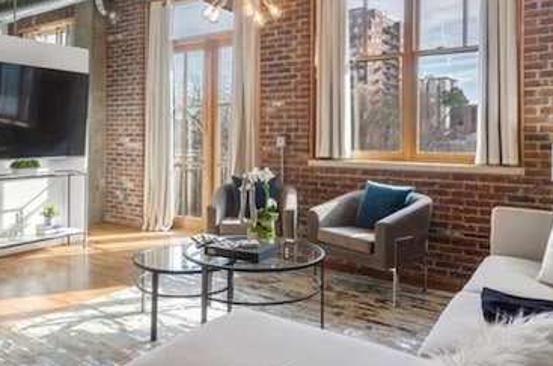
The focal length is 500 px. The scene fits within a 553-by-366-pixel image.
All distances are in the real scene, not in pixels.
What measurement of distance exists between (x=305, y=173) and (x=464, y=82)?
65.8 inches

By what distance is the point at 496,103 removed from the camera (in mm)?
4023

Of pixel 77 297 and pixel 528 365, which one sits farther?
pixel 77 297

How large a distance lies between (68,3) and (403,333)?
5.50 metres

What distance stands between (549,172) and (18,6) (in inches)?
252

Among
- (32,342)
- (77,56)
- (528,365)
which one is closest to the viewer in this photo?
(528,365)

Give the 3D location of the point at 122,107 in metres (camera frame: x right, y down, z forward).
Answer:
(-2.09, -1.03, 6.64)

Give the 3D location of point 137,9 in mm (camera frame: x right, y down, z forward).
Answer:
(-1831, -2285, 6345)

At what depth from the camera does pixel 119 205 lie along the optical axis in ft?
22.2

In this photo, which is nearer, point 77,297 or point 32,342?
point 32,342

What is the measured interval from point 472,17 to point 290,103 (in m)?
1.82

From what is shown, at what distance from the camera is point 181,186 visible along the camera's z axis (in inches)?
254

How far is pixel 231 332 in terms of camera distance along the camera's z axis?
198 cm

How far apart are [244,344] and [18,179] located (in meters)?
4.19

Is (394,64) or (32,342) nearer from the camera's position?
(32,342)

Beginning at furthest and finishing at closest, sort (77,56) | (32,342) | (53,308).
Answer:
1. (77,56)
2. (53,308)
3. (32,342)

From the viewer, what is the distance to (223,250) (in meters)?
3.16

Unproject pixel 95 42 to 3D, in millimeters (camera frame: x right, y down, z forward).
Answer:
(-2485, -1923, 6599)

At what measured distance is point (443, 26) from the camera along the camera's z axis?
14.3ft

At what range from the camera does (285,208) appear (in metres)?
4.54

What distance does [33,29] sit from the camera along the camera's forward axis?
7.46 m

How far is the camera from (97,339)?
3.09 meters

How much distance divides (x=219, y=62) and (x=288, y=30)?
4.13ft
